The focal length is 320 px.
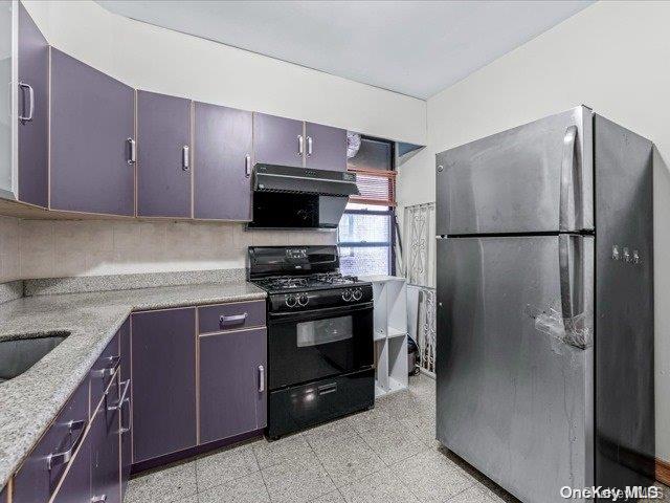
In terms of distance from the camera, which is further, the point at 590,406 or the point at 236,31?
the point at 236,31

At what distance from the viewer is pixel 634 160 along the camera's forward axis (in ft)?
5.12

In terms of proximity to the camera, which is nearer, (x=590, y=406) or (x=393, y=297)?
(x=590, y=406)

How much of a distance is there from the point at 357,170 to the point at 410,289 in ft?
4.32

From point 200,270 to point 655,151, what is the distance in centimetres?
289

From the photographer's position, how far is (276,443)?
2023mm

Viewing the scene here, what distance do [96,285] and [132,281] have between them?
196mm

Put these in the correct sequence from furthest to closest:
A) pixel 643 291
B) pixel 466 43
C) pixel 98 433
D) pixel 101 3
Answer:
pixel 466 43
pixel 101 3
pixel 643 291
pixel 98 433

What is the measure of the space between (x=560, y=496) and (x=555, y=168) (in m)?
1.35

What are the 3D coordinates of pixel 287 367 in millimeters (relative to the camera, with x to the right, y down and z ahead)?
(-305, 742, 2061)

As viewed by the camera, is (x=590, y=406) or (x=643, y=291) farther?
(x=643, y=291)

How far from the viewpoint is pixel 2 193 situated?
111 centimetres

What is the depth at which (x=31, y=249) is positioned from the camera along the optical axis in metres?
1.93

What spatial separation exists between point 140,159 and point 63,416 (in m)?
1.62

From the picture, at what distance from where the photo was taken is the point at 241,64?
2484 mm

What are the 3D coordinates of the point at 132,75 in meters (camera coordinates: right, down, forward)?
(-1.36, -1.18, 2.16)

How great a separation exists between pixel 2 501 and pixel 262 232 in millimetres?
2223

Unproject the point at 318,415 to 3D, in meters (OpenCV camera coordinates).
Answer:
(-0.11, 1.10, 2.17)

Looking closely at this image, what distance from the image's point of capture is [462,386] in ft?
5.71

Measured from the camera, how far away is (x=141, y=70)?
218 centimetres

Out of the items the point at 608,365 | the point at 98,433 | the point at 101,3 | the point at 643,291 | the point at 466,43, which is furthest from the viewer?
the point at 466,43

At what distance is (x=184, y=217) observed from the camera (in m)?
2.10

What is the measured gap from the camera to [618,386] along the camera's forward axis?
141cm
